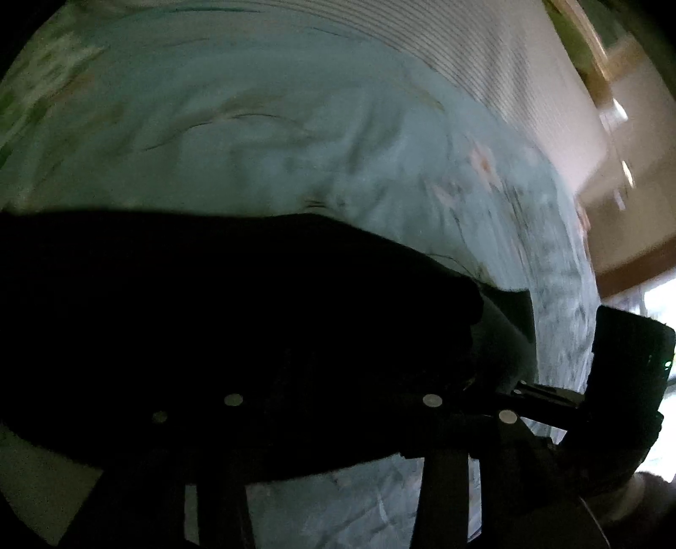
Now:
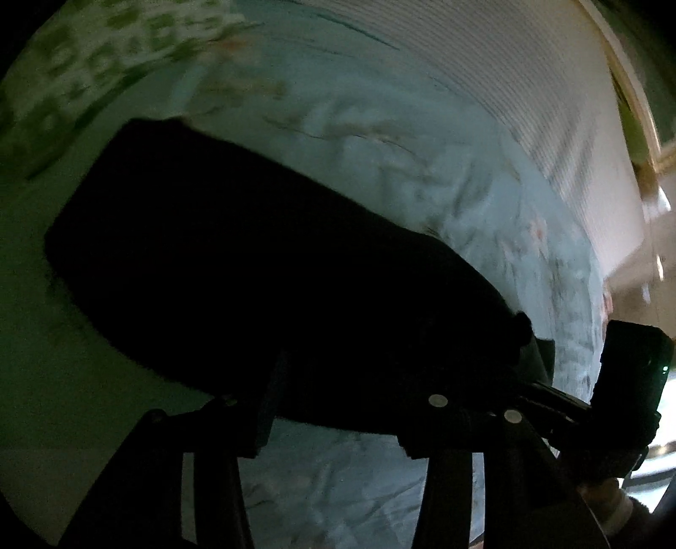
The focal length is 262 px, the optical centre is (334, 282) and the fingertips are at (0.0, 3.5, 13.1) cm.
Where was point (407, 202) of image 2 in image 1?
[272, 180]
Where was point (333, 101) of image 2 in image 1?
[175, 97]
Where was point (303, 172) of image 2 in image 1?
[124, 203]
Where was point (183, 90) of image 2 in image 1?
[30, 161]
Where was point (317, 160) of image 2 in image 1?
[149, 176]
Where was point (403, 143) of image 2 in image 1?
[264, 110]
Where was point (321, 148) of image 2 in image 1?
[154, 160]
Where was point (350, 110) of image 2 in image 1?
[194, 98]
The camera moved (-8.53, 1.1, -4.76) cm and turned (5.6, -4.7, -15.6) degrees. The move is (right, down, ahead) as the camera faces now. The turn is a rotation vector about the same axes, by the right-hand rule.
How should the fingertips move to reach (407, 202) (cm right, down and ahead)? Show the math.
In image 1: (272, 180)
Lens distortion: too large to triangulate
Depth by eye ≈ 24.8 cm
Right of the camera ≈ 7.4 cm
Down from the camera ≈ -8.0 cm
Offset = (right, down, depth) - fingertips = (7.4, -8.0, 24.8) - (0.0, 3.5, 13.1) = (7.4, -11.5, 11.7) cm
Would the fingertips close on that exact spot? no
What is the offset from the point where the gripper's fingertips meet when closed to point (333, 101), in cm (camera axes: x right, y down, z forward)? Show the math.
In image 1: (175, 97)
Lens distortion: too large to triangulate
Depth by eye ≈ 23.6 cm
Right of the camera ≈ -0.1 cm
Down from the camera ≈ -19.8 cm
Offset = (right, down, depth) - fingertips = (-0.1, -19.8, 23.6) - (0.0, 3.5, 13.1) = (-0.1, -23.3, 10.5) cm
Would the fingertips close on that exact spot? no
